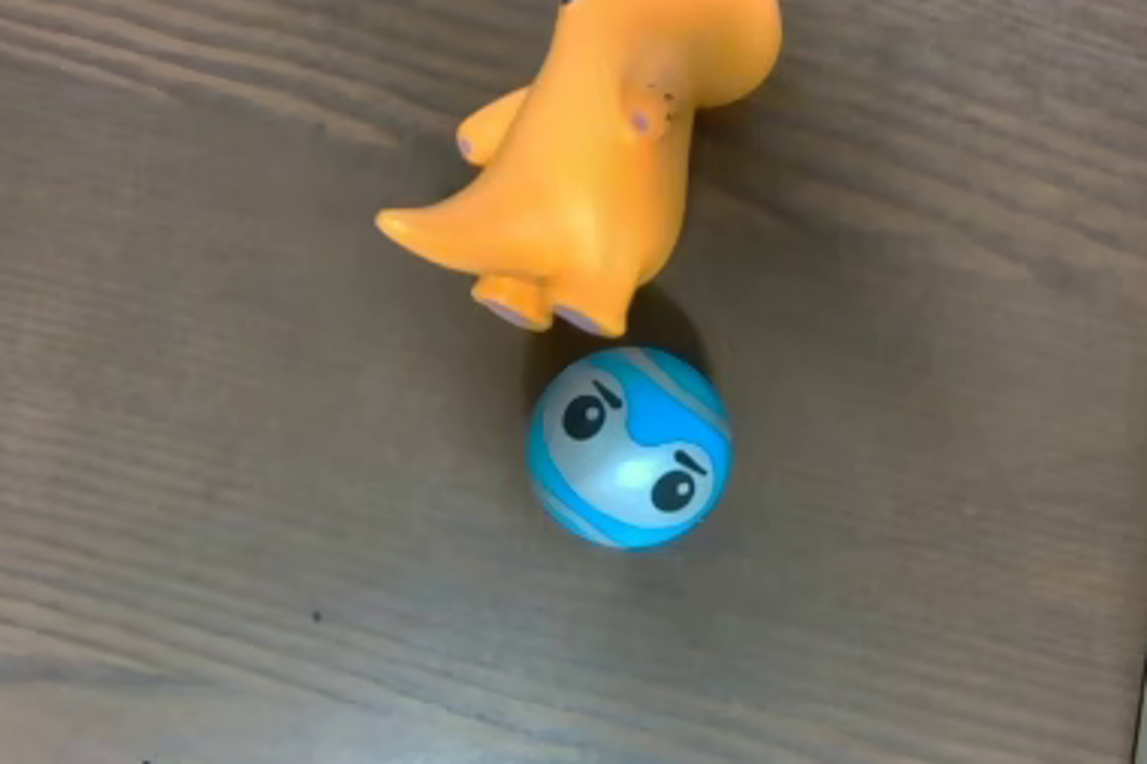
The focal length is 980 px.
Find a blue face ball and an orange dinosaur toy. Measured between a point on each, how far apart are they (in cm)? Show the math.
Blue face ball: pixel (629, 448), depth ≈ 25.9 cm
Orange dinosaur toy: pixel (556, 227), depth ≈ 26.8 cm
Difference across the image ≈ 6.4 cm
Depth difference = 26.8 - 25.9 = 0.9 cm
Distance = √(difference across the image² + depth difference²) = √(6.4² + 0.9²) = 6.5 cm
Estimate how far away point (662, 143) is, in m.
0.275
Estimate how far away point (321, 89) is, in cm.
32.6
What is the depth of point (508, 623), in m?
0.311
